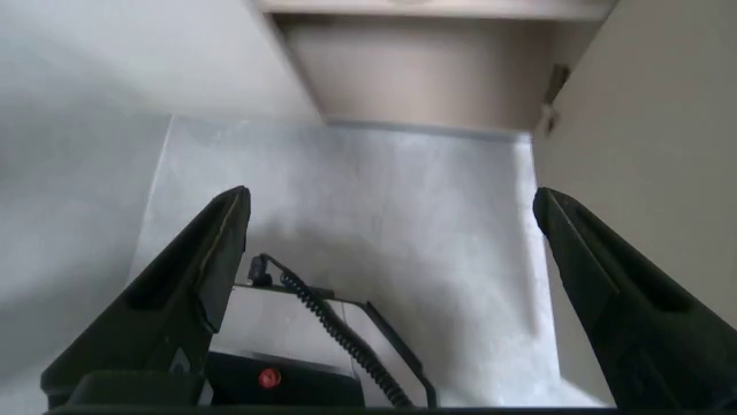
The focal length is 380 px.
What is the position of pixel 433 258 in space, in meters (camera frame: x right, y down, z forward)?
(0.134, 0.104, 0.755)

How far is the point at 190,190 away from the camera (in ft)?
2.785

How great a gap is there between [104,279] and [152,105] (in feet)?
1.243

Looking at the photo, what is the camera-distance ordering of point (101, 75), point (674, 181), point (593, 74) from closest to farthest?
point (674, 181) → point (593, 74) → point (101, 75)

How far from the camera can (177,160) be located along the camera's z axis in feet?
2.846

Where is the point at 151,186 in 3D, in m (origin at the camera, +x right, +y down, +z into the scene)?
(-0.497, -0.048, 0.869)

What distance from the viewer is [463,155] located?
79.9 centimetres

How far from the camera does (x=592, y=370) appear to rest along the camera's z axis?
472 millimetres

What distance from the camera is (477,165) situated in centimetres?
78.9

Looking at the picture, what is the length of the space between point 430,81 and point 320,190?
1.041ft

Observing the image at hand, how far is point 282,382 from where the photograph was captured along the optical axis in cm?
61.7

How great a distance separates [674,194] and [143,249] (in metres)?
0.918

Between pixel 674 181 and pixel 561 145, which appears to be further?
pixel 561 145

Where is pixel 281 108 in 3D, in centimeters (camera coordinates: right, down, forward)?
(-15.3, -17.6, 67.9)

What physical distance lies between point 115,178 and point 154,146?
4.67 inches

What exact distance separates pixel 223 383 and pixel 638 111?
68.8cm

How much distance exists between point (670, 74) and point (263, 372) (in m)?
0.647

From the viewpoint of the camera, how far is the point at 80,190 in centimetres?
72.5

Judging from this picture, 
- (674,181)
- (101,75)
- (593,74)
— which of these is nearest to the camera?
(674,181)

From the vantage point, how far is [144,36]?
1.635ft

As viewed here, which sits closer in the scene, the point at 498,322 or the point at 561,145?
the point at 561,145

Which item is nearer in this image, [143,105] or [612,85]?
[612,85]

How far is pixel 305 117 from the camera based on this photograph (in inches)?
27.57
